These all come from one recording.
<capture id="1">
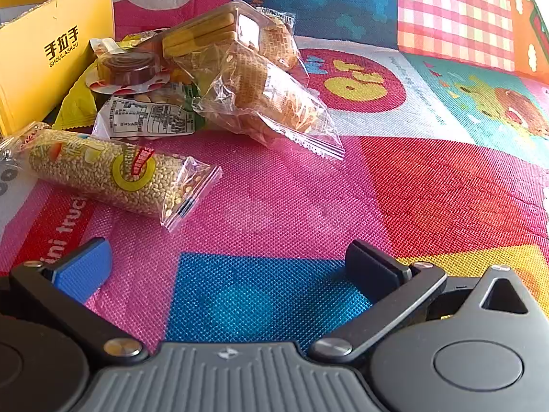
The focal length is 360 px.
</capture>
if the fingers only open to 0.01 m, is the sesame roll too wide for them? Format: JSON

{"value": true}

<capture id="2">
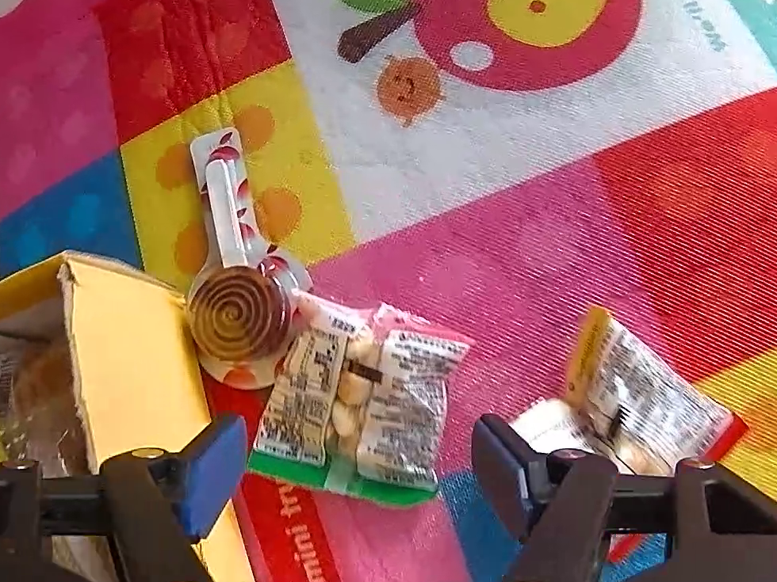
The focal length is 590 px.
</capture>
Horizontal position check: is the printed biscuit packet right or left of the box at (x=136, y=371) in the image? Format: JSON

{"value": "right"}

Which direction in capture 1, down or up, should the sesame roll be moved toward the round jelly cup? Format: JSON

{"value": "up"}

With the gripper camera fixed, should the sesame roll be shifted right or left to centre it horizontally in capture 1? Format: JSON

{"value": "right"}

